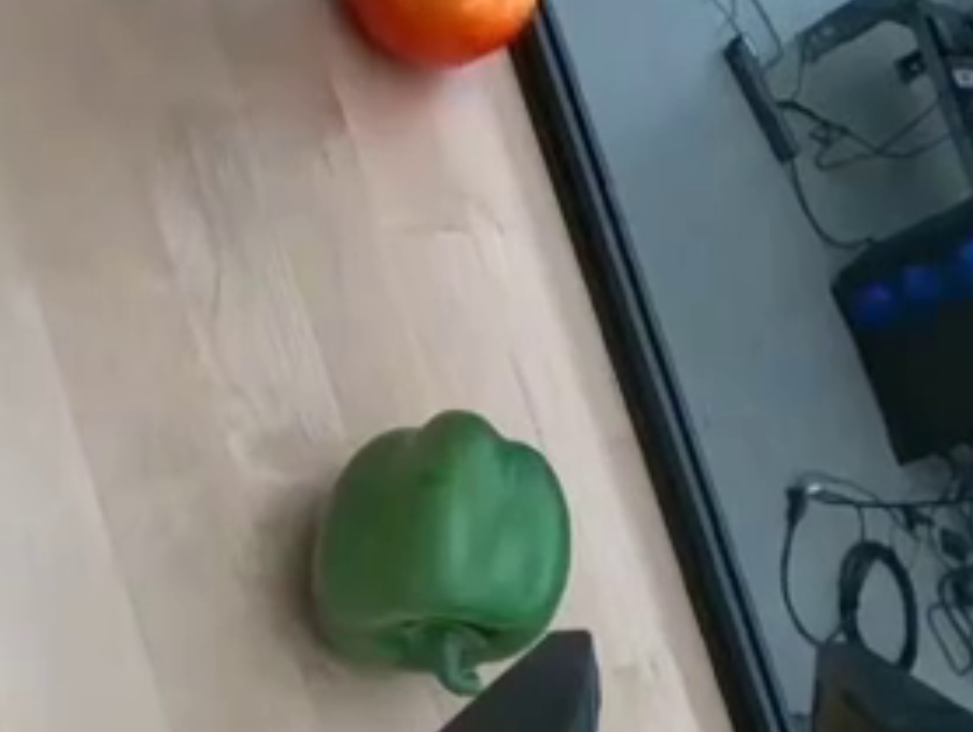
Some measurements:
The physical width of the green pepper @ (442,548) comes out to 0.079 m.
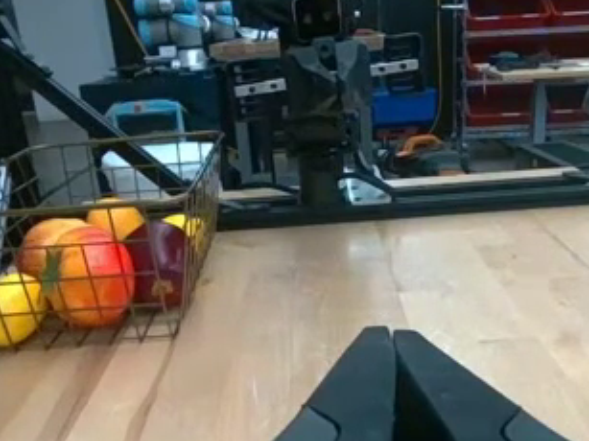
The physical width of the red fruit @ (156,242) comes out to 0.041 m.
